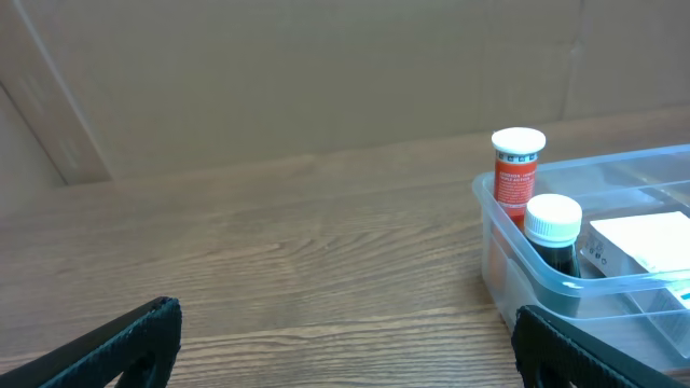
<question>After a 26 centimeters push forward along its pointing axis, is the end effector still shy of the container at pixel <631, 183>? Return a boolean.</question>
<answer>false</answer>
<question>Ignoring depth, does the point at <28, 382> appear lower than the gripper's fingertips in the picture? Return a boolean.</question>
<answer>true</answer>
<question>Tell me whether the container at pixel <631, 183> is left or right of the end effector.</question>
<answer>right</answer>
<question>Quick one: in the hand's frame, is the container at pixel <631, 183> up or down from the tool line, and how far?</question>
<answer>4.8 centimeters down</answer>
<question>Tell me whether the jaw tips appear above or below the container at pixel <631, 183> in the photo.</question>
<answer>below</answer>
